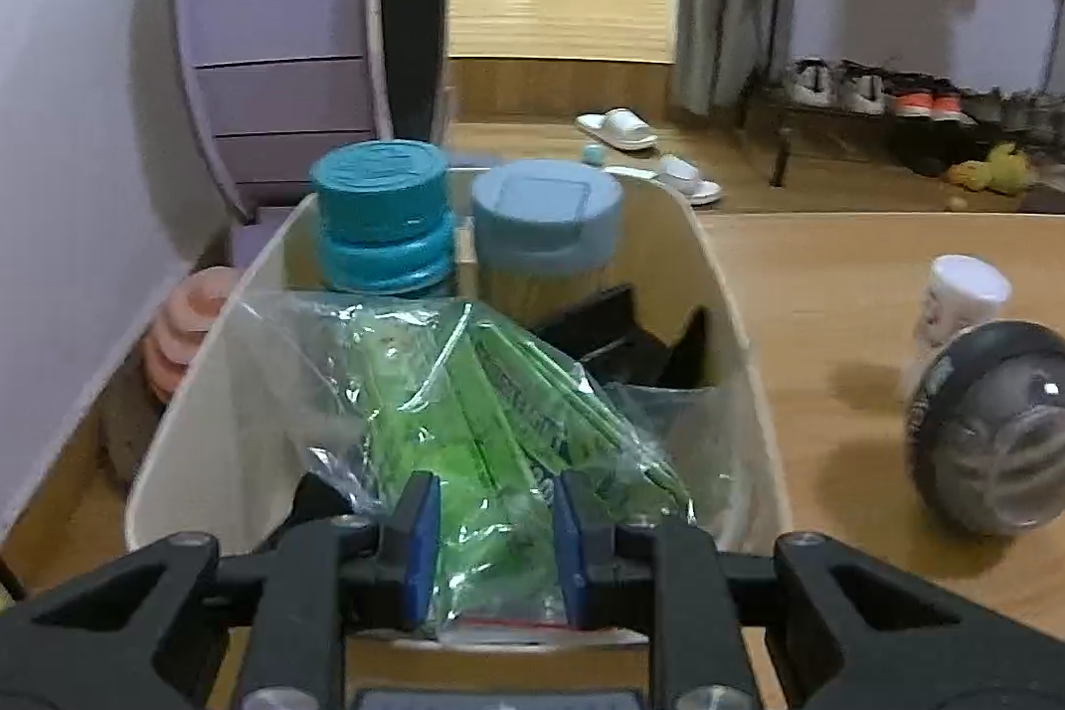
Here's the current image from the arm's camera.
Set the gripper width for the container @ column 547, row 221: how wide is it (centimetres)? ~4.6 centimetres.
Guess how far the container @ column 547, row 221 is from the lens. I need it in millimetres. ~223 millimetres.
